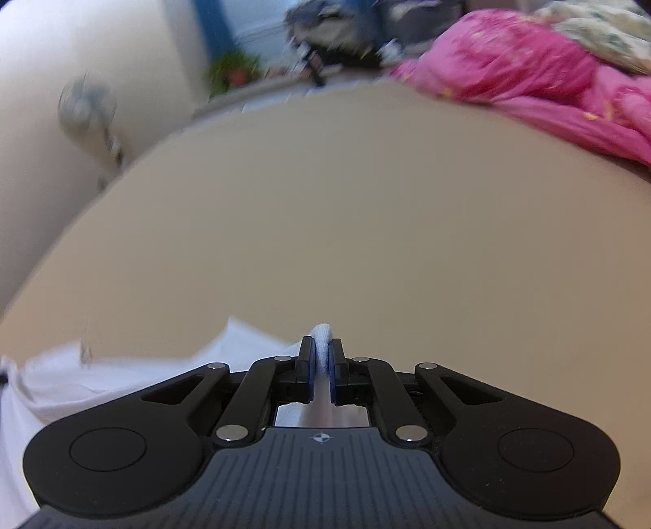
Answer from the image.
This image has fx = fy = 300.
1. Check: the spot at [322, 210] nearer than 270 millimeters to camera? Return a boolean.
False
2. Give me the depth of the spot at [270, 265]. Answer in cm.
37.0 centimeters.
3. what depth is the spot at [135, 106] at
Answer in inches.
66.5 inches.
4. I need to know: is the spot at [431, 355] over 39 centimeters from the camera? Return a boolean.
False
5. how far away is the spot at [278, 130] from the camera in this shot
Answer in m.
0.841 meters.
